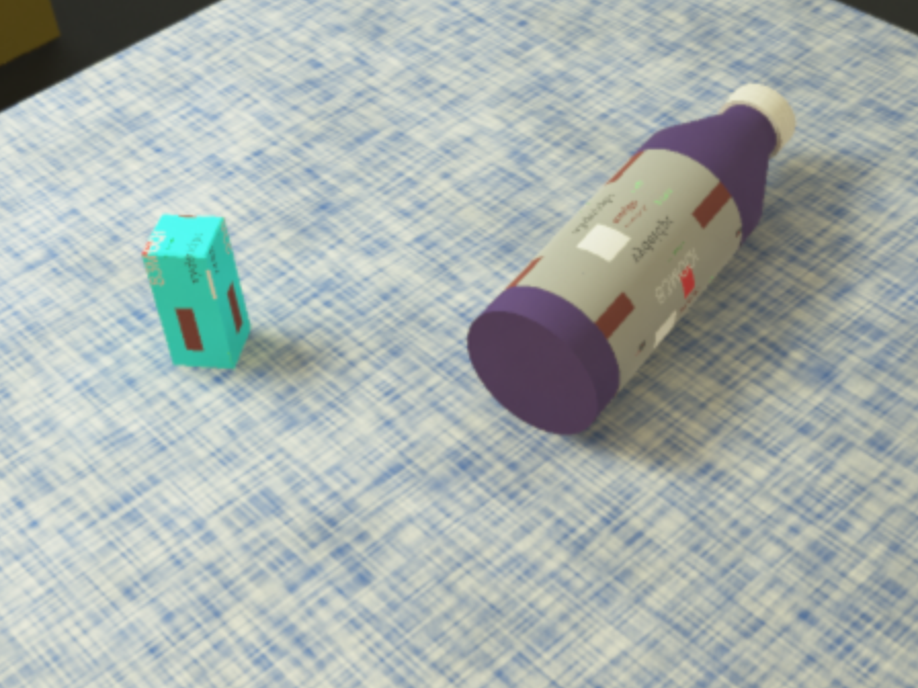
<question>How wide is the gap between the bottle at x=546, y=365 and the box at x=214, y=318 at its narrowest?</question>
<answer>10 cm</answer>
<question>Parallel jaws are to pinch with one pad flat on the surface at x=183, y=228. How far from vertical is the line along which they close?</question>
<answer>0 deg</answer>
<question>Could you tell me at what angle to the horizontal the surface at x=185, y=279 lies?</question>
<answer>90 deg</answer>
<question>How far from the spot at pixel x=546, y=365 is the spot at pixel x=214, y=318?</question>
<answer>13 cm</answer>
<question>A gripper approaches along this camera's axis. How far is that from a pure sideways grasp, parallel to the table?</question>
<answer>43 deg</answer>
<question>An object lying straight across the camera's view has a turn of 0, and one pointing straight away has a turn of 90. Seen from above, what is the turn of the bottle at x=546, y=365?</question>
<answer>55 deg</answer>
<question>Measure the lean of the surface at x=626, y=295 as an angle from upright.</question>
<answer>44 deg</answer>
